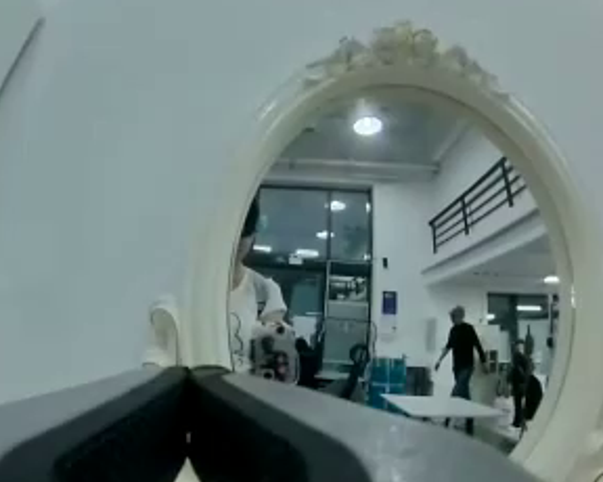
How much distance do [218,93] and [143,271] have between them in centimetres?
31.8

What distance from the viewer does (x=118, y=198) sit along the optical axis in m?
0.422

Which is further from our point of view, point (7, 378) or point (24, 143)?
point (24, 143)

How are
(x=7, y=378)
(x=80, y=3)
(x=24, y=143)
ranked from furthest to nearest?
(x=80, y=3) → (x=24, y=143) → (x=7, y=378)

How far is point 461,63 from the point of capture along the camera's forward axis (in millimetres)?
441

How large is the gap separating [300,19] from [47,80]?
566 mm

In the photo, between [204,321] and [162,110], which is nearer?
[204,321]

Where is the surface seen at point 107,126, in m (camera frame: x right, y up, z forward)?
(-0.329, 0.201, 0.455)

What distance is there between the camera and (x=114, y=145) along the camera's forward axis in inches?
17.53

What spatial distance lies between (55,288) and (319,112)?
1.564ft

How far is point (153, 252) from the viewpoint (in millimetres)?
404

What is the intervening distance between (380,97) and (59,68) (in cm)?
66.7

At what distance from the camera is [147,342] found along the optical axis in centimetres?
37.0

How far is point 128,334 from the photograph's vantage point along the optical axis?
37.0 centimetres

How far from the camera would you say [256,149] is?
40.0 centimetres

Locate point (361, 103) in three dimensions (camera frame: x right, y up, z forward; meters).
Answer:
(0.101, 0.209, 0.482)

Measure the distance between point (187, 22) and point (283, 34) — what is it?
0.212 m

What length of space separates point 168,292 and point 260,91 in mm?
349

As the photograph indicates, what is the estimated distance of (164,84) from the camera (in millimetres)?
483

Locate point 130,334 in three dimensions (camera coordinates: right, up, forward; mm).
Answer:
(-217, -131, 371)

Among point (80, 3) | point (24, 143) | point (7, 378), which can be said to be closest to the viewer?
point (7, 378)

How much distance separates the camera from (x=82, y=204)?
0.414m
